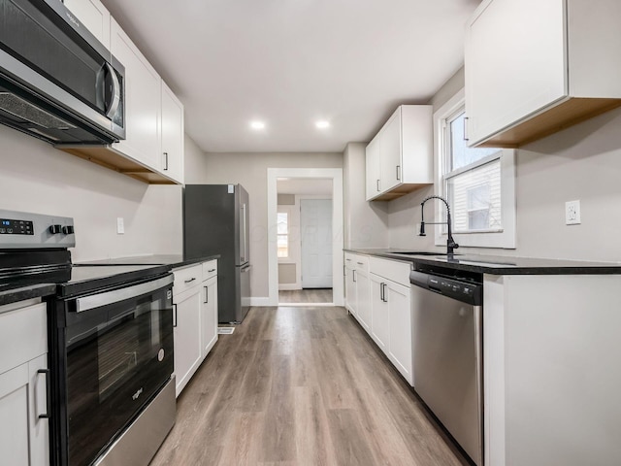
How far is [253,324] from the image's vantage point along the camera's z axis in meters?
3.69

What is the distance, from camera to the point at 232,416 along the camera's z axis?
1.78 meters

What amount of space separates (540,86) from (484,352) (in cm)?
114

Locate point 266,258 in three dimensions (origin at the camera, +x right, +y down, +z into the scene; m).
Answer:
(-0.68, 0.40, 4.67)

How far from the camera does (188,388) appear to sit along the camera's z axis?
6.95ft

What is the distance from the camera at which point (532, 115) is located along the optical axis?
53.4 inches

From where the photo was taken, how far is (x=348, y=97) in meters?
2.97

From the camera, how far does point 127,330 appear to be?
50.3 inches

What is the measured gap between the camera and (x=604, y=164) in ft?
4.38

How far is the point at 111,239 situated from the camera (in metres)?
2.13

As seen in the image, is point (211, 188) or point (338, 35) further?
point (211, 188)

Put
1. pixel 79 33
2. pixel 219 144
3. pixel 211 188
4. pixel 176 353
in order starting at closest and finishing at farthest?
1. pixel 79 33
2. pixel 176 353
3. pixel 211 188
4. pixel 219 144

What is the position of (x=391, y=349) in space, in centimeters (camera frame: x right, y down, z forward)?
(62, 90, 232)

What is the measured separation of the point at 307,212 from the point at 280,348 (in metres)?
4.26

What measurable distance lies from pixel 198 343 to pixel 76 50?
192cm

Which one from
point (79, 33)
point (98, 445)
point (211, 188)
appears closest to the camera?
point (98, 445)

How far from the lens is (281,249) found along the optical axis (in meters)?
6.84

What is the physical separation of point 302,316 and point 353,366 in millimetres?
1733

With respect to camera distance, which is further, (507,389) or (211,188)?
(211,188)

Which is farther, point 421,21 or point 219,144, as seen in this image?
point 219,144

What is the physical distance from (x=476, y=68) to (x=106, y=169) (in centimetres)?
245

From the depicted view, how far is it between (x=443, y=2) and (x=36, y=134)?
234 cm

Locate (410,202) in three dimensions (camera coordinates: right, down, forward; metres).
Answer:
(1.18, -0.36, 3.55)
